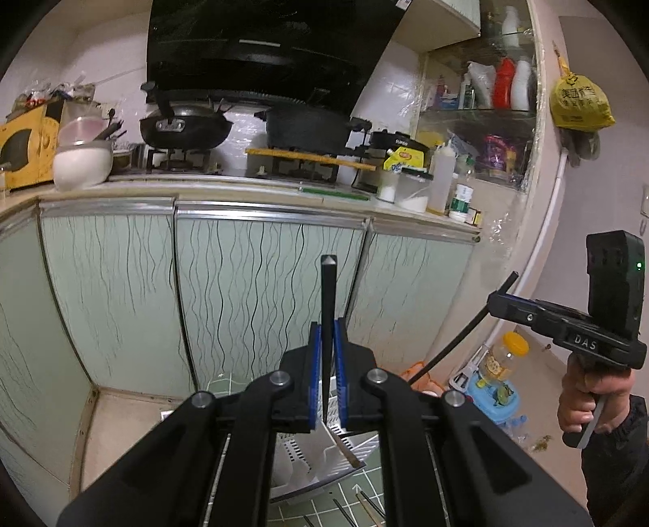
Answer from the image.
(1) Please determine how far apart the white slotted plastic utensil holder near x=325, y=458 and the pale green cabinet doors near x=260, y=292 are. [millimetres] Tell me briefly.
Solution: 452 mm or so.
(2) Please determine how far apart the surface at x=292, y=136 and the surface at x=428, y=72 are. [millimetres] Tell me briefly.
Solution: 921 mm or so.
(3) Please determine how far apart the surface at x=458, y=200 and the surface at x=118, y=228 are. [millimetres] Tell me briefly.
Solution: 966 mm or so.
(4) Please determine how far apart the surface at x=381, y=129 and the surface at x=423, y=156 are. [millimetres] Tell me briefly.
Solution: 339 mm or so.
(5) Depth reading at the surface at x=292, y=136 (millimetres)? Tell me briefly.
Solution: It's 679 mm away.
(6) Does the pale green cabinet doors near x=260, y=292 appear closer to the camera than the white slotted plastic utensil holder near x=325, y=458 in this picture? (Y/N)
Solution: N
